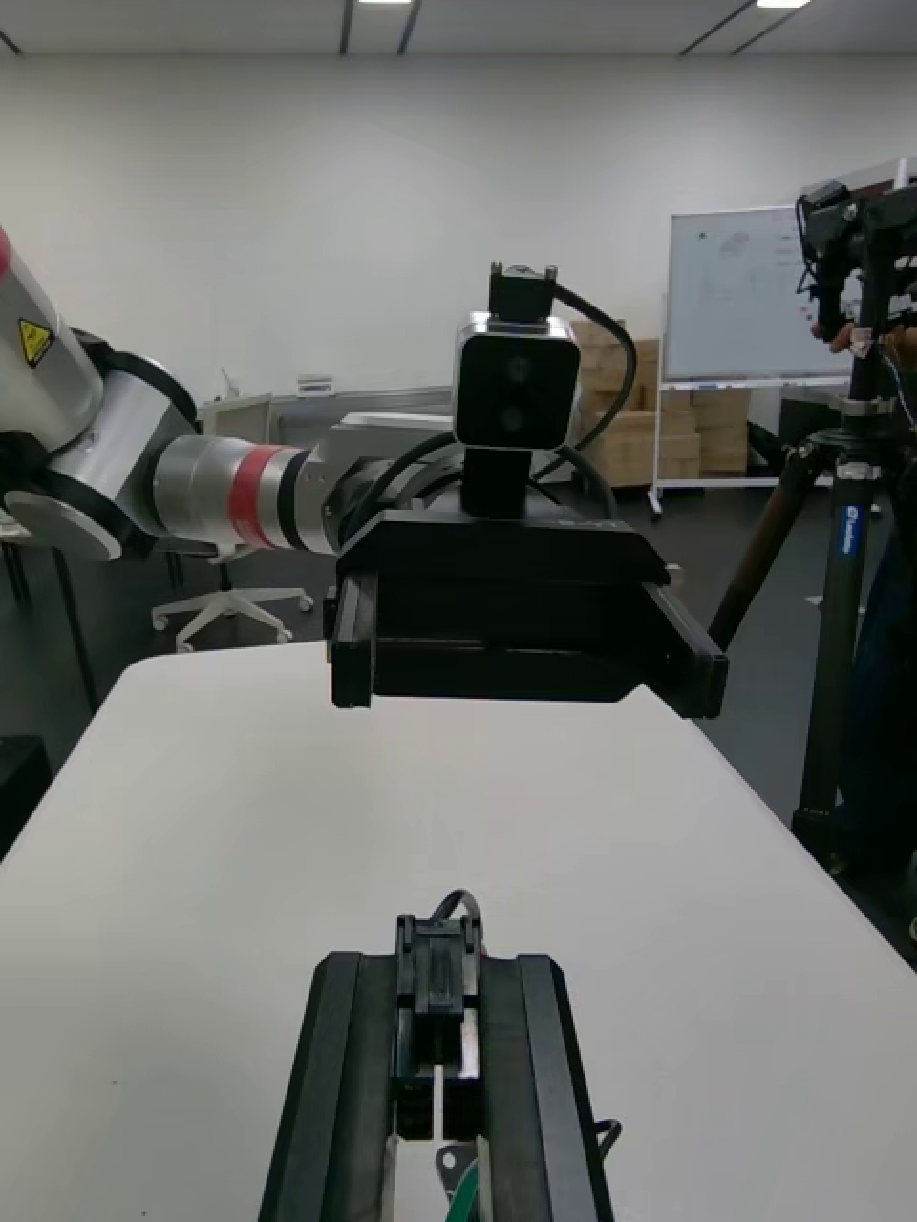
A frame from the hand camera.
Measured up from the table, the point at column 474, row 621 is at 34.1cm.
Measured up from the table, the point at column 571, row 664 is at 32.4cm.
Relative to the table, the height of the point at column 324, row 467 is 36.6cm.
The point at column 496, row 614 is 34.3cm above the table.
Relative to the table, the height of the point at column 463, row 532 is 37.4cm.
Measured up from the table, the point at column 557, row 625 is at 33.7cm.
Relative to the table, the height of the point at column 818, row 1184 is 0.0cm.
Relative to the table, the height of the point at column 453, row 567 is 36.2cm.
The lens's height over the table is 44.0cm.
